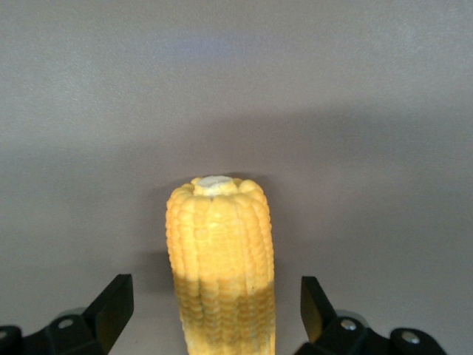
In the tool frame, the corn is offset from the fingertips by 0.003 metres right, 0.030 metres up and 0.037 metres back.
